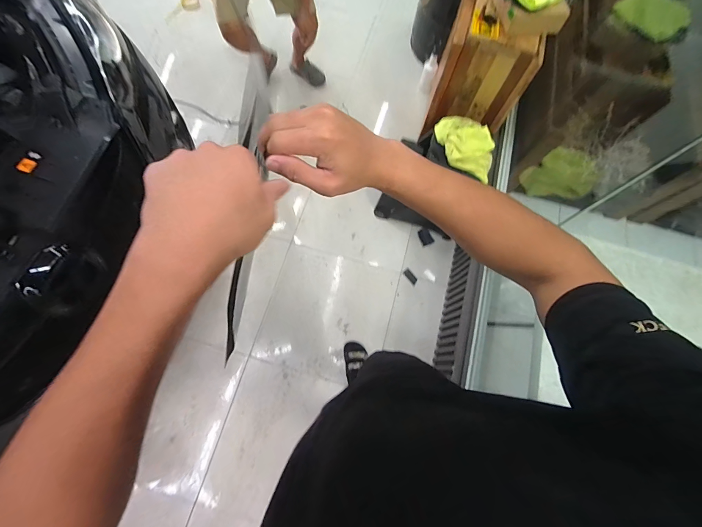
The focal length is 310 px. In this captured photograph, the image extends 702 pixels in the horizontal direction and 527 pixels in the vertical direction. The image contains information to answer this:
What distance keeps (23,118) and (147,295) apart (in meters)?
1.027

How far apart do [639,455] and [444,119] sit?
142.9 centimetres

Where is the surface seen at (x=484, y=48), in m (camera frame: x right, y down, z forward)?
(0.502, -0.808, 1.176)

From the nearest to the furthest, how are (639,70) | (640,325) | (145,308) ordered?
(145,308) → (640,325) → (639,70)

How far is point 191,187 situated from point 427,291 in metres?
1.460

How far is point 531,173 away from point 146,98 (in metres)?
1.603

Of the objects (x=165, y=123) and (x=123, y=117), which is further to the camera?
(x=165, y=123)

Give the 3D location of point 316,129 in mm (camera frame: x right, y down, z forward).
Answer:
(-31, -121, 281)

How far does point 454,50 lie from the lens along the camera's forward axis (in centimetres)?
127.4

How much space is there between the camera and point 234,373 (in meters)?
1.422

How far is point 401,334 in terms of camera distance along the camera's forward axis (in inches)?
59.86

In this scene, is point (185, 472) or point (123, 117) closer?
point (123, 117)

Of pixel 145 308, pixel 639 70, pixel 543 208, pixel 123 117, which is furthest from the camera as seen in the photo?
pixel 543 208

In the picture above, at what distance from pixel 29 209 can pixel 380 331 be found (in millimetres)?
1278

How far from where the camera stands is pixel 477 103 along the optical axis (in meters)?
1.408

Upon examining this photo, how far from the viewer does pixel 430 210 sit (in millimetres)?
356

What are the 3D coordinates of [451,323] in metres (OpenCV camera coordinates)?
(0.491, 0.292, 1.519)

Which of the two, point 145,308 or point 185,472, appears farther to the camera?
point 185,472

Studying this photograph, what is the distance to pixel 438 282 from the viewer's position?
1.576 metres

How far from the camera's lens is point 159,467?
4.275 feet

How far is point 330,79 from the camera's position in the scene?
6.580ft

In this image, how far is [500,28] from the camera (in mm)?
1178

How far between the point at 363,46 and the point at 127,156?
67.87 inches
